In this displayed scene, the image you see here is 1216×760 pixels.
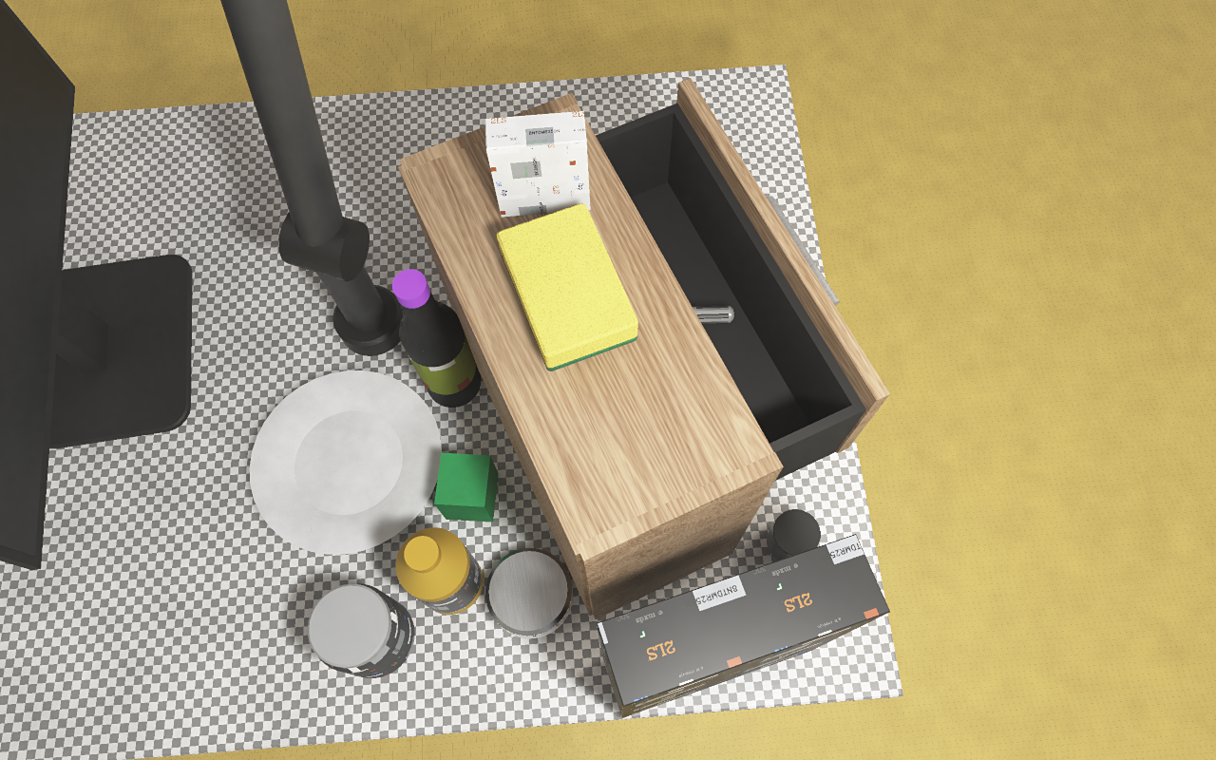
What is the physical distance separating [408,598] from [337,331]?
0.989 feet

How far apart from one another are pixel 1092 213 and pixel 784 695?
136.7cm

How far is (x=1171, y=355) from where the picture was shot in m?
1.684

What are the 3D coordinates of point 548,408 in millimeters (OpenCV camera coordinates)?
(-43, 20, 662)

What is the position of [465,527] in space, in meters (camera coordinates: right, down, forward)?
(-0.148, 0.154, 0.948)

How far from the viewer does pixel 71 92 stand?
100.9cm

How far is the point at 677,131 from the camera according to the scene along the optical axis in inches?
32.21

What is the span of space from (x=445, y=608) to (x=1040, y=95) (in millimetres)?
1695

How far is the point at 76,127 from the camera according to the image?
114.4 centimetres

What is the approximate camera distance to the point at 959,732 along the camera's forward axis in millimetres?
1447

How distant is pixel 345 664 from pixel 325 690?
0.116m

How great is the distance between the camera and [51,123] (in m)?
0.955

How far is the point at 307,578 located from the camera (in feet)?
3.052

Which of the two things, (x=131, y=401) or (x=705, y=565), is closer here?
(x=705, y=565)

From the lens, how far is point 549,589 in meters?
0.888

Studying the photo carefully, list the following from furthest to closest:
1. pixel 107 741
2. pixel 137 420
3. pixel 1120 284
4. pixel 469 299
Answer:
1. pixel 1120 284
2. pixel 137 420
3. pixel 107 741
4. pixel 469 299

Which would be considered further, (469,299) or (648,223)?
(648,223)
